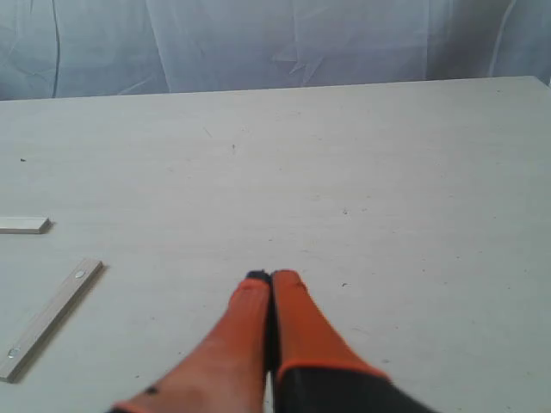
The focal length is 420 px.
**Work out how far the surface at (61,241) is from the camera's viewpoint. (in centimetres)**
It's roughly 40.5 centimetres from the lens.

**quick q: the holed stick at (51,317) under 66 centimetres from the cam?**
yes

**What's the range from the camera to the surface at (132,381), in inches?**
Maybe 11.2 inches.

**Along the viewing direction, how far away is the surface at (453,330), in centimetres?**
Estimated at 30.2 centimetres.

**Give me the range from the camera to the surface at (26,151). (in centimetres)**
I'd estimate 55.0 centimetres.

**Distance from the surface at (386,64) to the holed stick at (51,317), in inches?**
About 25.2 inches apart.

